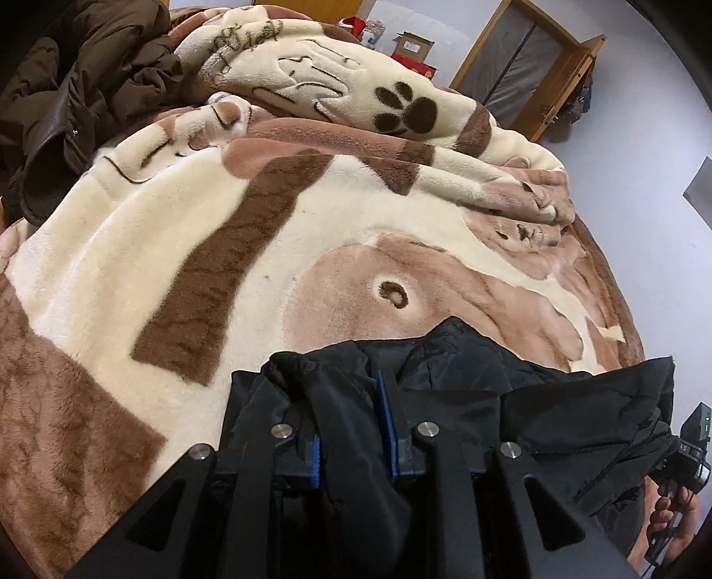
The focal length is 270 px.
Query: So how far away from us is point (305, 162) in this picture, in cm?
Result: 30.5
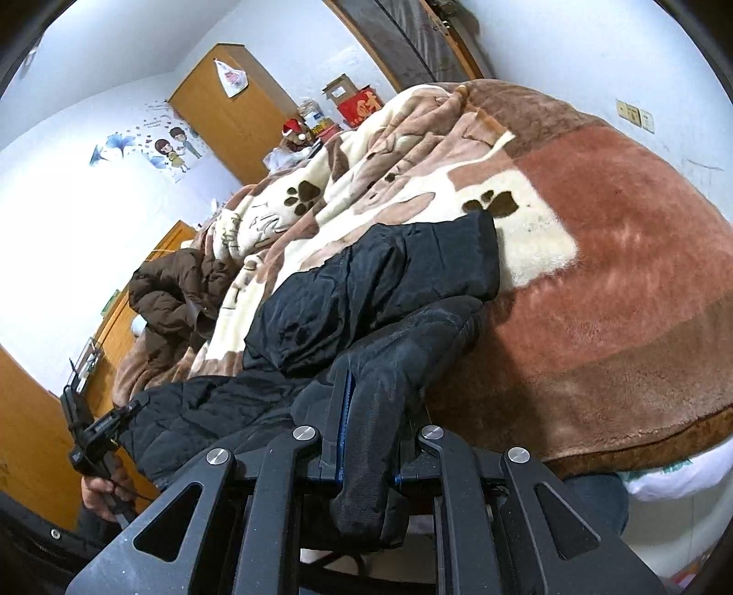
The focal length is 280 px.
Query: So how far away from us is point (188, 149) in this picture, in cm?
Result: 194.2
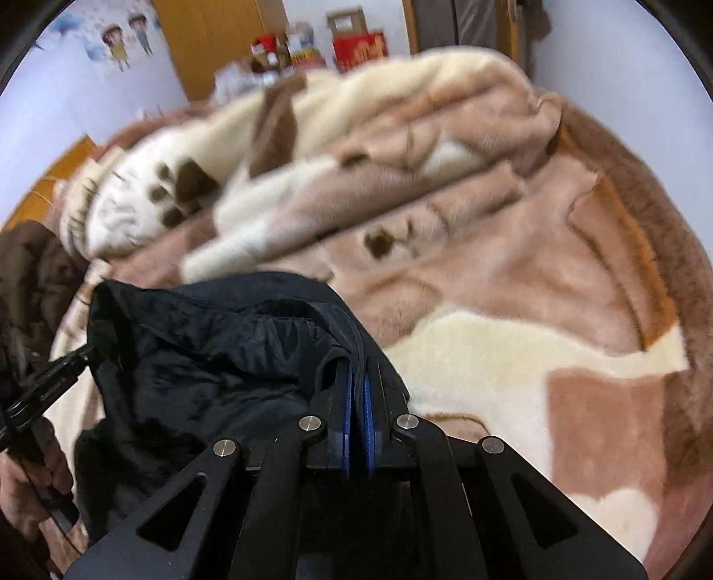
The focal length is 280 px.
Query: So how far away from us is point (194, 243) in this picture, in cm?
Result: 33.9
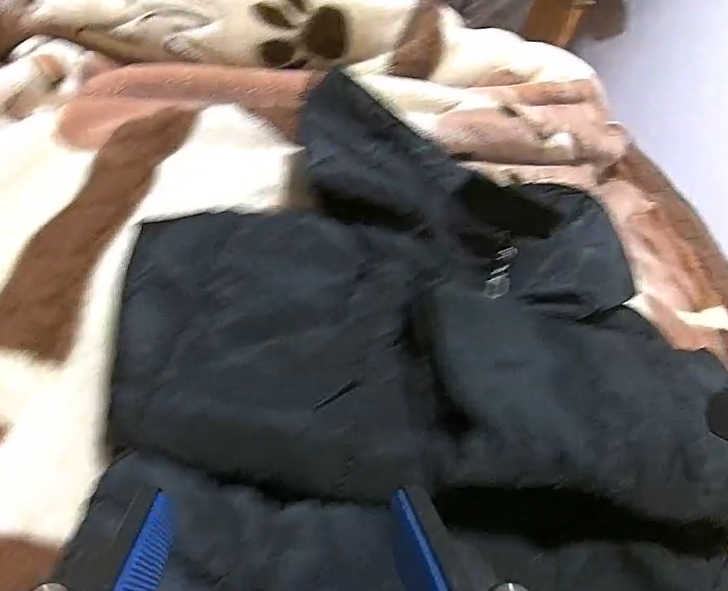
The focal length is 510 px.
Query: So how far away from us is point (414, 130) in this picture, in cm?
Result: 42.2
